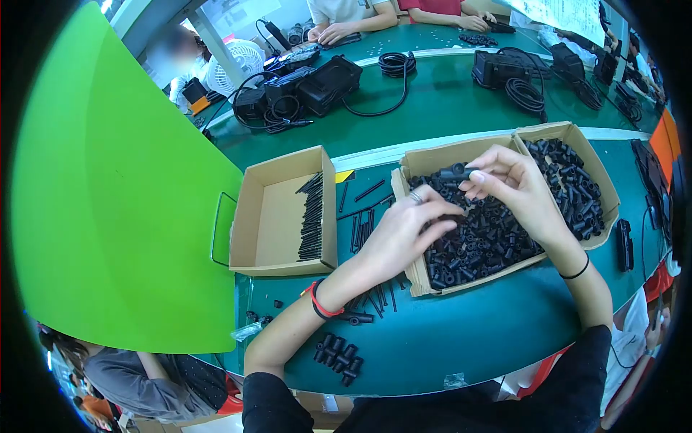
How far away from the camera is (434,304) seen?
28.3 centimetres

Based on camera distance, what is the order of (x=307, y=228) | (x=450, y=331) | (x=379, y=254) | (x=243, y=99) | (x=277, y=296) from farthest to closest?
1. (x=243, y=99)
2. (x=307, y=228)
3. (x=277, y=296)
4. (x=450, y=331)
5. (x=379, y=254)

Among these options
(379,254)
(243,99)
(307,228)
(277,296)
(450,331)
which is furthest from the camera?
(243,99)

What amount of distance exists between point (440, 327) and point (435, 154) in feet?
0.868

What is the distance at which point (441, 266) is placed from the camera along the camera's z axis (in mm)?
282

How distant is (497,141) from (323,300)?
35.4 cm

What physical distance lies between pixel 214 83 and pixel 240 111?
0.243m

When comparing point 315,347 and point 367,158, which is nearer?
point 315,347

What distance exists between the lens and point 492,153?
0.194 metres

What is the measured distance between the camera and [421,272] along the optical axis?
257 millimetres

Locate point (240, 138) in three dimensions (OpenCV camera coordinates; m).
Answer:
(-0.440, -0.292, 0.776)

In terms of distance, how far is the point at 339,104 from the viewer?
0.565 meters

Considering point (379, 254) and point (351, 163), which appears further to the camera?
point (351, 163)

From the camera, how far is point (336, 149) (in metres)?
0.643

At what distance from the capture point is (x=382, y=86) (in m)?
0.549

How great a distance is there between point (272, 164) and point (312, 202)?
0.464ft

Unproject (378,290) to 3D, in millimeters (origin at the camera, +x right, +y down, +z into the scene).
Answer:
(41, 117, 312)

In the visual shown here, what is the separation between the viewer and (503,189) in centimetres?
17.9

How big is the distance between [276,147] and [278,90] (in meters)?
0.207

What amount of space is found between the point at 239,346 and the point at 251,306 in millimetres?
91

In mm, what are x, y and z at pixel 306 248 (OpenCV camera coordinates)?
(-75, 64, 374)

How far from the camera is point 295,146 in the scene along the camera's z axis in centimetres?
63.5

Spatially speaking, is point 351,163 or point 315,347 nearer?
point 315,347
